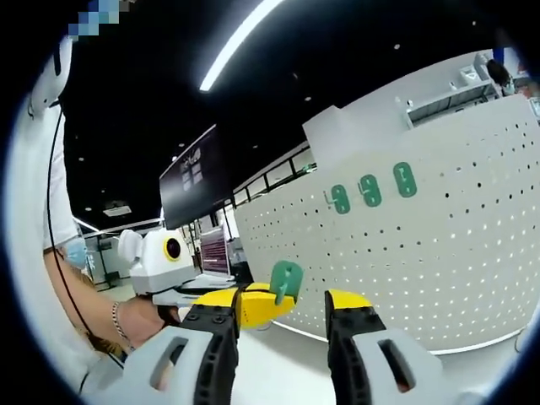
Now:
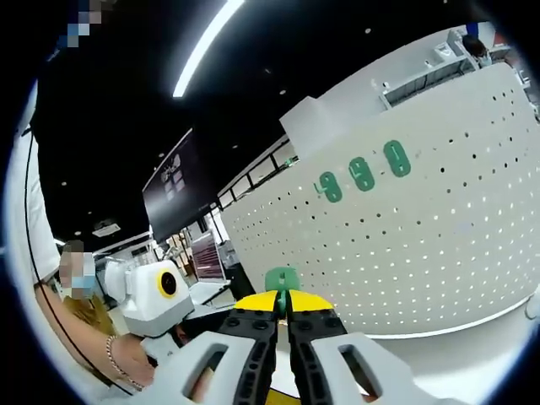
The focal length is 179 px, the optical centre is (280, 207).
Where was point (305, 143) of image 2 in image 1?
[325, 151]
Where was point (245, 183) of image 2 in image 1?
[261, 183]
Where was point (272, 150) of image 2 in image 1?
[292, 155]
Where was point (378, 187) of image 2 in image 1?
[384, 205]
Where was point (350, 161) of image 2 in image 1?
[361, 177]
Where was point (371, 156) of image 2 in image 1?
[381, 175]
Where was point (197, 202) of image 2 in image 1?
[212, 196]
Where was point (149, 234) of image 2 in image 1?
[160, 220]
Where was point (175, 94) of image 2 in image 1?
[201, 88]
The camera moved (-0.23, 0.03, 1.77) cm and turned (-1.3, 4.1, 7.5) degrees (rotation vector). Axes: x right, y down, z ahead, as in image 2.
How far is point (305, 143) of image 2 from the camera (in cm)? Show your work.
Match in image 1: (325, 151)
Lens distortion: small
Without the rotation = (325, 151) rotated by (1.3, -4.1, -7.5) degrees = (304, 143)
Disparity in x = 304 - 305 = -1 px, too small to triangulate
Depth by eye ≈ 275.2 cm
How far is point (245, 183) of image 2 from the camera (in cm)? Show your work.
Match in image 1: (261, 183)
Lens distortion: small
Without the rotation = (261, 183) rotated by (1.3, -4.1, -7.5) degrees = (245, 182)
Disparity in y = 182 - 183 = -1 px, too small to triangulate
Depth by eye ≈ 481.8 cm
